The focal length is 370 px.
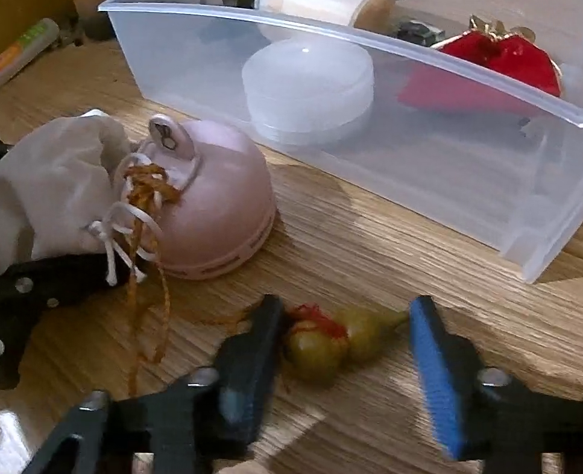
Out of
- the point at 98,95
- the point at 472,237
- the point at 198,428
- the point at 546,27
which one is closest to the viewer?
the point at 198,428

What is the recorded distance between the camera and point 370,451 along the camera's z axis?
102 mm

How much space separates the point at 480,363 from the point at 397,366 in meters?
0.040

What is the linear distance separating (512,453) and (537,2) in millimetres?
237

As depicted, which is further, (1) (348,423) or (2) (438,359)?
(1) (348,423)

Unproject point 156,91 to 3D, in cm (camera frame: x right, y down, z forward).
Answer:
(-8.7, -8.9, 21.1)

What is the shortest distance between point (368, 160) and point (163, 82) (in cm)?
13.2

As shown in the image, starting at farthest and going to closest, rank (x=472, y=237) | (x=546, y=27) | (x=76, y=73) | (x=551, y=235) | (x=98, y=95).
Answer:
(x=76, y=73)
(x=98, y=95)
(x=546, y=27)
(x=472, y=237)
(x=551, y=235)

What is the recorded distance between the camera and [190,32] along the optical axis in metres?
0.143

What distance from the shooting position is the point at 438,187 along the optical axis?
12.8 cm

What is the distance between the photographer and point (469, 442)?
5.9 cm

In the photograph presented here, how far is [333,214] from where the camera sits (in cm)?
15.5

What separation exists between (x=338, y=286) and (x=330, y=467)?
0.065m

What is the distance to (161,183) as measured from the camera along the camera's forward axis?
4.53 inches

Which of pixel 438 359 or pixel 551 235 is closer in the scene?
pixel 438 359

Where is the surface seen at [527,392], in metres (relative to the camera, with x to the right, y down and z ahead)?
(0.050, 0.036, 0.065)

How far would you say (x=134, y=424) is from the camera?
7.1 cm

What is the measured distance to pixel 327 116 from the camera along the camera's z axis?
136mm

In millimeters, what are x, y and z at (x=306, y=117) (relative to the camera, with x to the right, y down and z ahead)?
(5, -48, 145)

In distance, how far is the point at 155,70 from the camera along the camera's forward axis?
7.50 inches

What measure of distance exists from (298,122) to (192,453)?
0.128 meters

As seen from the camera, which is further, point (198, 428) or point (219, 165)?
point (219, 165)
